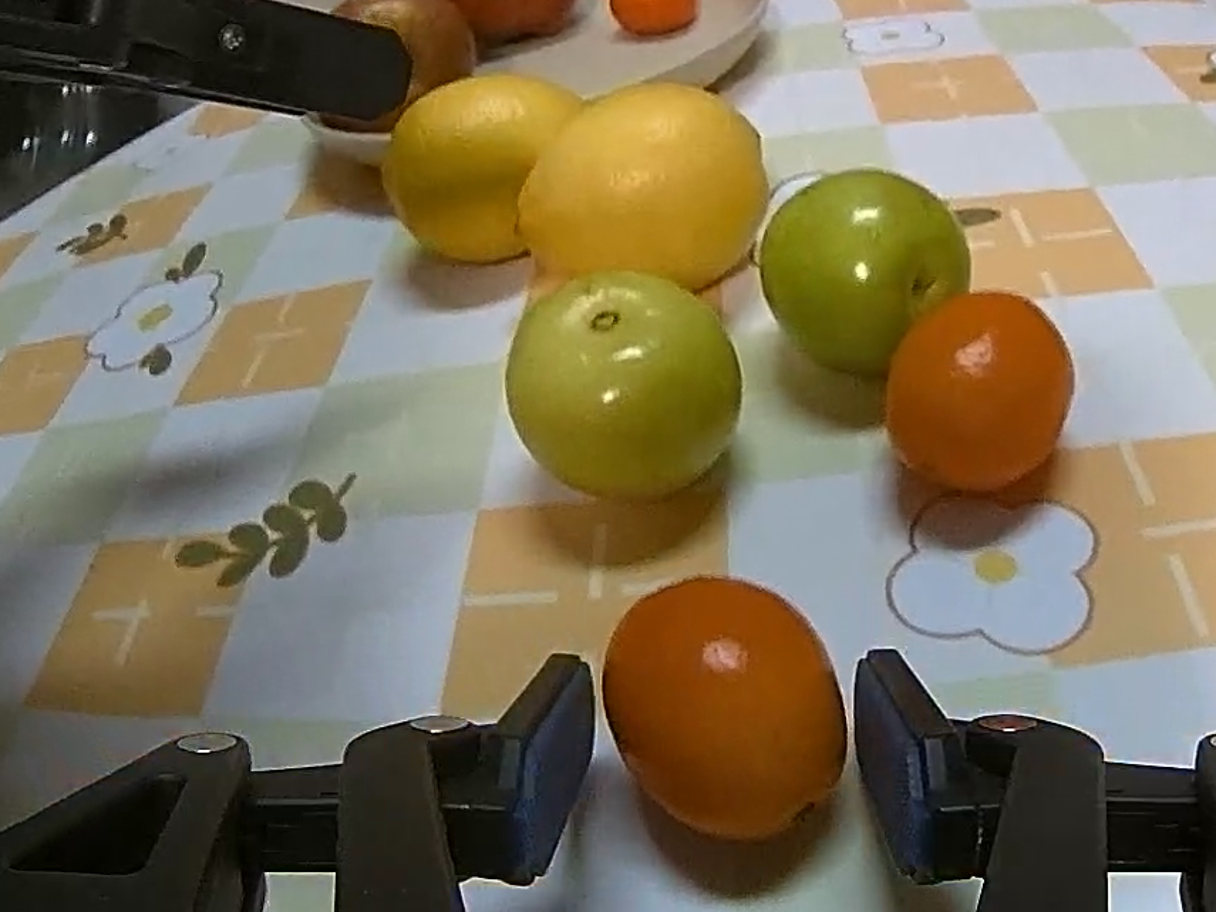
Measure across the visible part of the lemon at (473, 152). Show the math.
Actual size ≈ 5.5 cm
Endpoints: (434, 252), (505, 73)
Size in the image = √((505 − 434)² + (252 − 73)²) = 193 px
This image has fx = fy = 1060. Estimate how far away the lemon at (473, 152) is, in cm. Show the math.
Depth = focal length × actual size / size in the image = 1060 × 5.5 / 193 = 30.2 cm
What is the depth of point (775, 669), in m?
0.133
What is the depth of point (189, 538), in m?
0.239
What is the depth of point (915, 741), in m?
0.106
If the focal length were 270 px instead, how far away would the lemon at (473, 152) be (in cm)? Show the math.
Depth = focal length × actual size / size in the image = 270 × 5.5 / 193 = 7.7 cm
